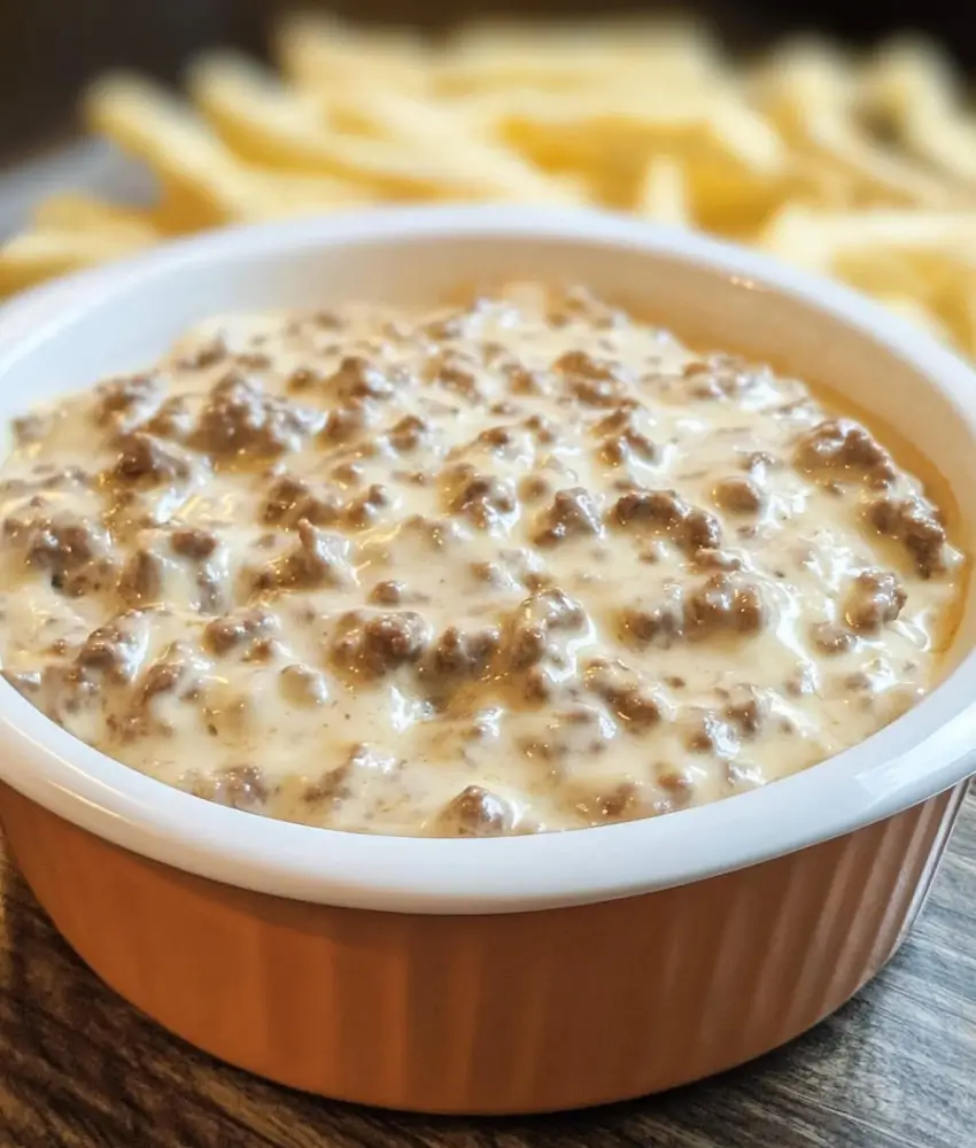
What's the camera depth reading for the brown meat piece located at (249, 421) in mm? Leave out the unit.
304
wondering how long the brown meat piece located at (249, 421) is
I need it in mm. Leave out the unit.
17
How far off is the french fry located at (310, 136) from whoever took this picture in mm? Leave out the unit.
403
